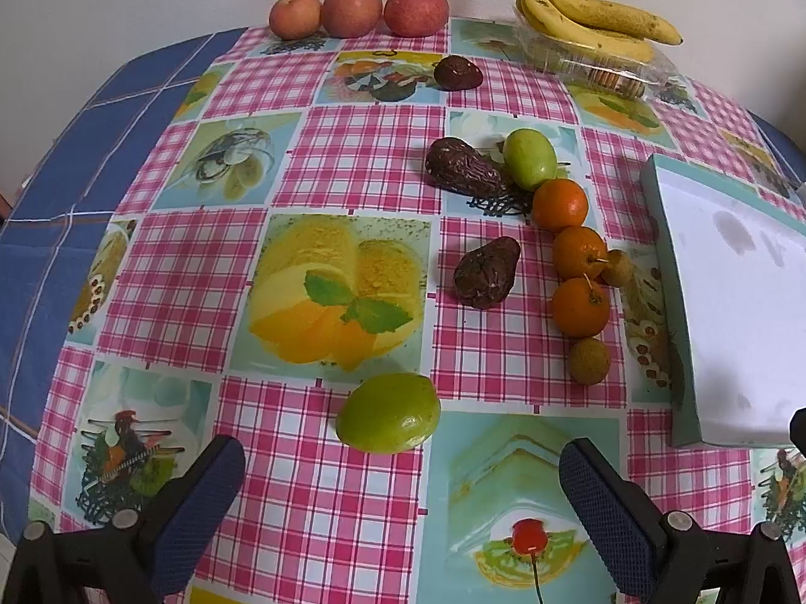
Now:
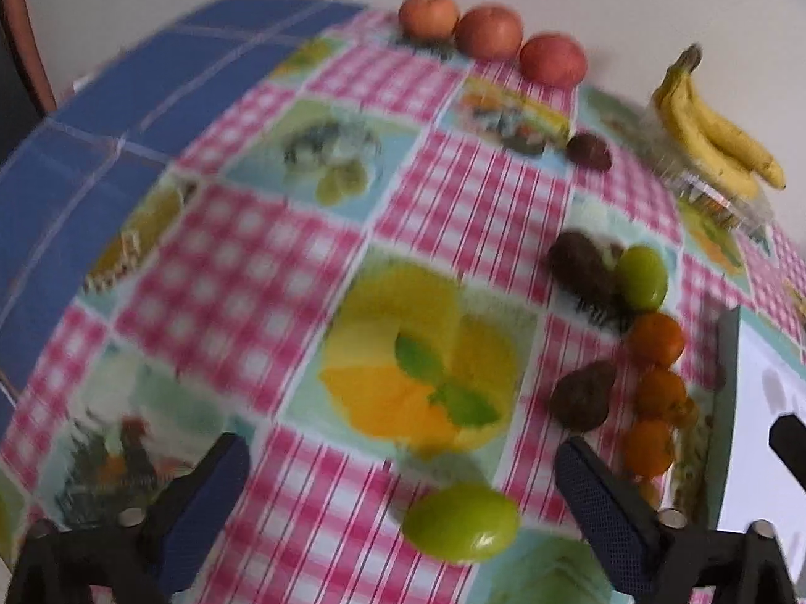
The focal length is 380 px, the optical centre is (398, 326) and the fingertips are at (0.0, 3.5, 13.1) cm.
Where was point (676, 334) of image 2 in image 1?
[575, 195]
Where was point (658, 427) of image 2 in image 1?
[578, 282]
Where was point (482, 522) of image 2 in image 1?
[402, 406]
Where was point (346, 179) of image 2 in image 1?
[246, 173]
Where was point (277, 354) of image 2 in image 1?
[215, 324]
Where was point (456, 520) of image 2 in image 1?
[376, 410]
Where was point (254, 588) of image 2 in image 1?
[233, 524]
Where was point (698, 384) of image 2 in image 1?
[632, 240]
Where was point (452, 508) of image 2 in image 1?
[370, 399]
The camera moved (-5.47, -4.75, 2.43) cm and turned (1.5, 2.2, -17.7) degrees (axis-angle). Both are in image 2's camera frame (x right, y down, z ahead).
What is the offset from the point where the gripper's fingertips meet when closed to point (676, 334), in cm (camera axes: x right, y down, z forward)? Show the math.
Same point in image 1: (575, 195)
Lens distortion: too large to triangulate
Estimated depth ≈ 19.3 cm
Right of the camera ≈ 17.6 cm
Down from the camera ≈ 0.5 cm
Offset = (right, down, depth) - fingertips = (17.6, 0.5, 19.3) - (0.0, 3.5, 13.1) = (17.6, -3.0, 6.2) cm
If I closed now, would that point be between the fingertips? no
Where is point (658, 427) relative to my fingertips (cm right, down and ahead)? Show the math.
Same point in image 1: (578, 282)
Lens distortion: too large to triangulate
Estimated depth ≈ 17.5 cm
Right of the camera ≈ 14.9 cm
Down from the camera ≈ 5.8 cm
Offset = (right, down, depth) - fingertips = (14.9, 5.8, 17.5) - (0.0, 3.5, 13.1) = (14.9, 2.3, 4.4) cm
If I closed now, would that point be between the fingertips? no
